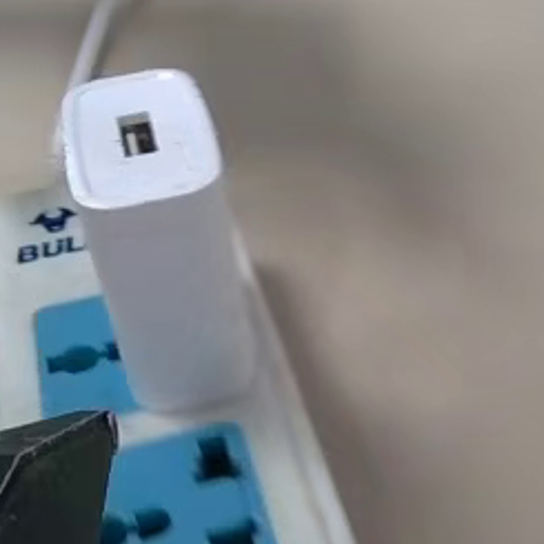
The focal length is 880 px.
- If the photo were rotated a quarter turn clockwise, would the white charger at (x=136, y=132) end up nearer the bottom or top?
- Top.
- If this image were projected onto a see-through screen, is the white charger at (x=136, y=132) on the right or left for viewers behind the screen?
- Right.
